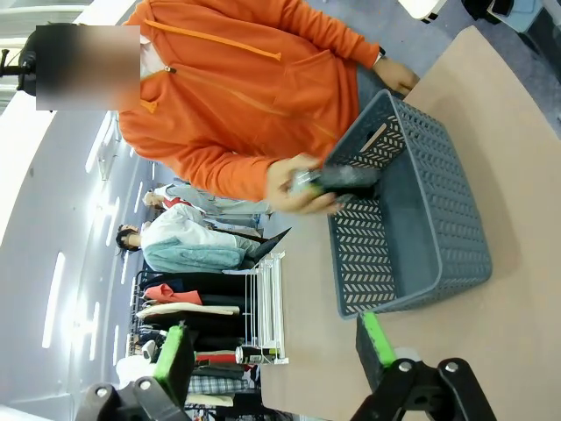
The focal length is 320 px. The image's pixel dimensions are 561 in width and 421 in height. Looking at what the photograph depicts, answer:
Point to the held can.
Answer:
[337,181]

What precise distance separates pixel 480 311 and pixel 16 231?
332.2 centimetres

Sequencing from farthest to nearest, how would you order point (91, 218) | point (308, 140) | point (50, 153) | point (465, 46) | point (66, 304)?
point (91, 218)
point (66, 304)
point (50, 153)
point (308, 140)
point (465, 46)

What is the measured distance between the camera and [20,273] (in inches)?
89.22

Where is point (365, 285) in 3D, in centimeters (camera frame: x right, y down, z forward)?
(13.9, 11.4, 50.6)

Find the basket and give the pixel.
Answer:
(437,255)

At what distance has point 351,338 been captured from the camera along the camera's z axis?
2.178 ft

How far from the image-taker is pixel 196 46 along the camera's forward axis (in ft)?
1.818

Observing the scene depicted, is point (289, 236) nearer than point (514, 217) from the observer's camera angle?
No

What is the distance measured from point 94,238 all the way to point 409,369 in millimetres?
4564

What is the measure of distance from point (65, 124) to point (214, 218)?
2.088 metres

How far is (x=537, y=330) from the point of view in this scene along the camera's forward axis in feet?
0.895

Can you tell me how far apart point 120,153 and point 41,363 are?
3299mm

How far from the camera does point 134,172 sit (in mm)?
5119

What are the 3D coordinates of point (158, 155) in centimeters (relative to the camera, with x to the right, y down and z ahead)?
(-27.5, -13.7, 66.6)

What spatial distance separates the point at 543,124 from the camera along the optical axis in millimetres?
293

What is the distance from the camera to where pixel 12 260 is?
2155 mm

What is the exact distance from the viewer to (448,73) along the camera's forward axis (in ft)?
1.548

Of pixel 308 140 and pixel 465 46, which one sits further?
pixel 308 140
